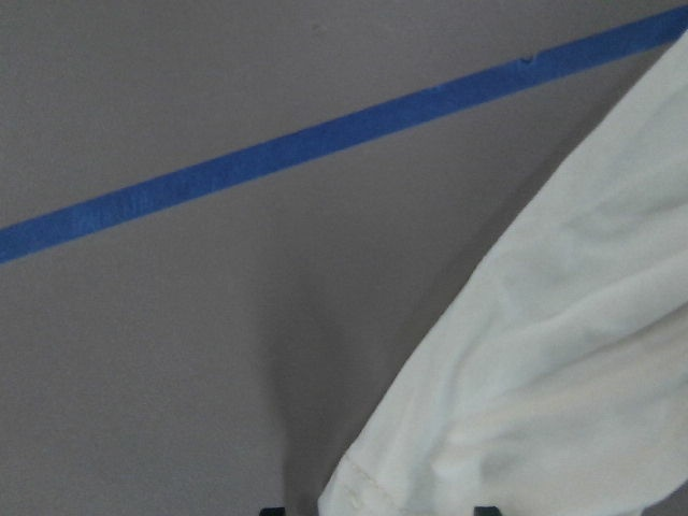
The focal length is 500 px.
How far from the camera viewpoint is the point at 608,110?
0.536 ft

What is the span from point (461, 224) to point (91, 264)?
116 millimetres

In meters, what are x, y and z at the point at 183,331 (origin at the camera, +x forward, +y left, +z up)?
(0.156, 0.050, -0.022)

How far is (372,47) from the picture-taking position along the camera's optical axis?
6.20 inches

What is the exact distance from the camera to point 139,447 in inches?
6.13

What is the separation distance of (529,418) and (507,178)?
77mm

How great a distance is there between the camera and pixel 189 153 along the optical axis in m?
0.155

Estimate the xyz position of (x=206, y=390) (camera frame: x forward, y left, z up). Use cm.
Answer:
(15.7, 4.3, -4.1)

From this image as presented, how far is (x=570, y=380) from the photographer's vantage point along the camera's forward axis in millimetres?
159

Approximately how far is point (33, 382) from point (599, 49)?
0.682 ft

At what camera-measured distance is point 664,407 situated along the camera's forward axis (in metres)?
0.159

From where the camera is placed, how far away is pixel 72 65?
152mm

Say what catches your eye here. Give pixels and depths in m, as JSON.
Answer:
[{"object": "cuff hem", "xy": [431, 472], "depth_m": 0.156}]

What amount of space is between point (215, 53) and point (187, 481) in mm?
134

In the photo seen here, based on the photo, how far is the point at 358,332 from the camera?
159mm
